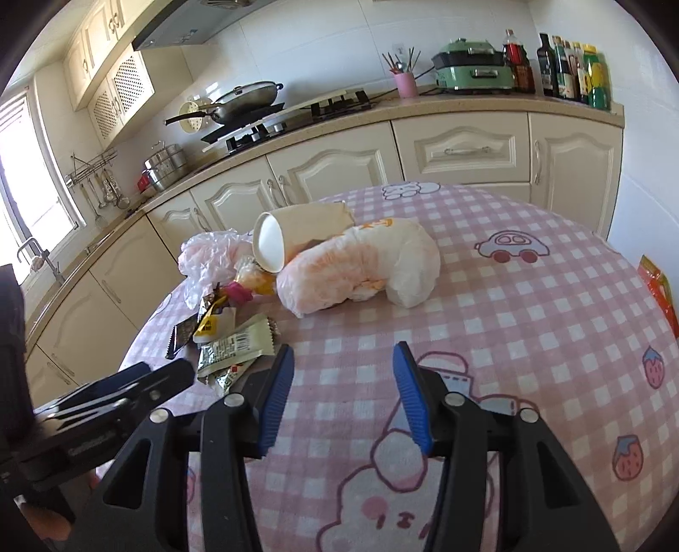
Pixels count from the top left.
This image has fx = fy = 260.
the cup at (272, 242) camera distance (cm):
21.9
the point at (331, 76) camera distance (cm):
95.5
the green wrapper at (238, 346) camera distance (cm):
18.3
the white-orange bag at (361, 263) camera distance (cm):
18.4
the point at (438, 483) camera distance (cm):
9.4
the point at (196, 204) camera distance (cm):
94.3
